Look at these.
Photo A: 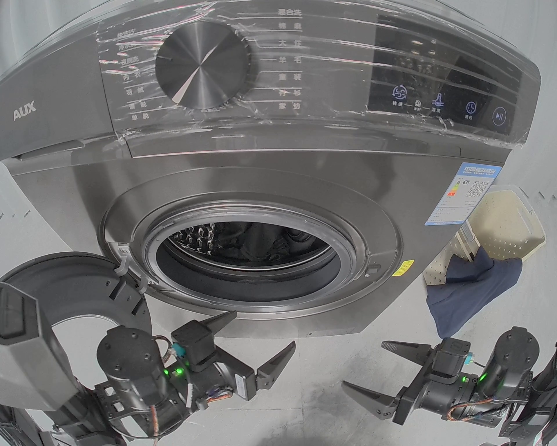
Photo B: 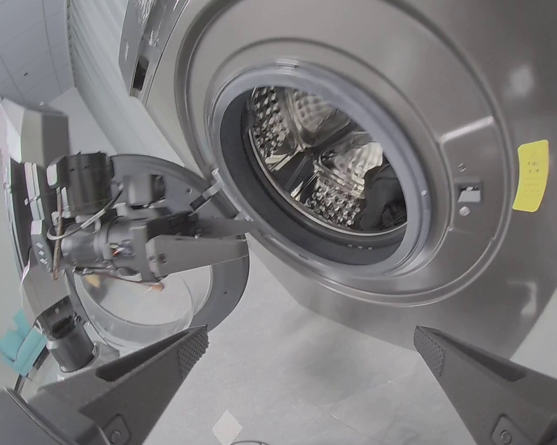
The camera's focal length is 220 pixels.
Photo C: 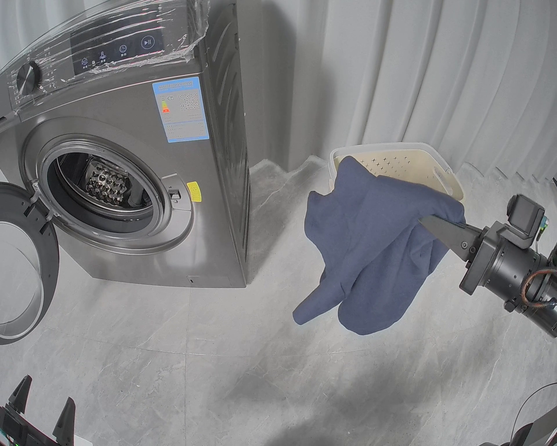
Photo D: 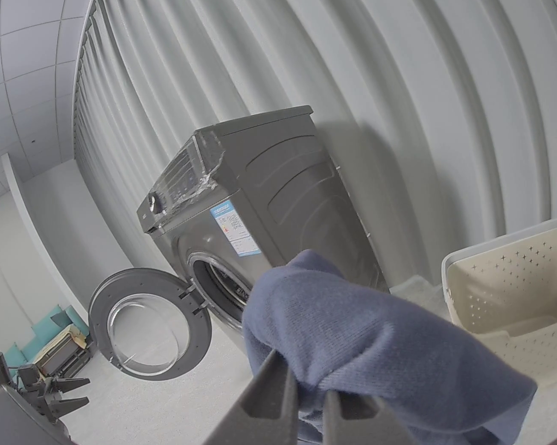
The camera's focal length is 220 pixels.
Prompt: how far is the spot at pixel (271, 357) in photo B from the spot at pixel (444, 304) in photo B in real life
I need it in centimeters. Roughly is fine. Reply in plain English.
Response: About 56 cm apart.

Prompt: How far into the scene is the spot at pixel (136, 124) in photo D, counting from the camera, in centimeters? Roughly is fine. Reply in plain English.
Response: About 140 cm from the camera.

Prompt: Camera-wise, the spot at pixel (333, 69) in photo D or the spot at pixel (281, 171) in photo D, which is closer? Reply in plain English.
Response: The spot at pixel (281, 171) in photo D, it seems.

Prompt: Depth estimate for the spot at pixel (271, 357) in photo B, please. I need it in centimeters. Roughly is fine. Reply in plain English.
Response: It's roughly 63 cm from the lens.

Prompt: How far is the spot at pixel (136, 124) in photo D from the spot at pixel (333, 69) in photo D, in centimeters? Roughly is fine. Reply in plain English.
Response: About 146 cm.

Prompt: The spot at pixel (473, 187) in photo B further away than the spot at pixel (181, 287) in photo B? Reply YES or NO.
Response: NO.

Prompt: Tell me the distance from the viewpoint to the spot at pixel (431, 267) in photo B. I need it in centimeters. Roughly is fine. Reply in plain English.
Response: Roughly 21 cm from the viewpoint.

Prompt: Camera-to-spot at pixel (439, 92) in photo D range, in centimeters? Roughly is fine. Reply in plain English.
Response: About 48 cm from the camera.

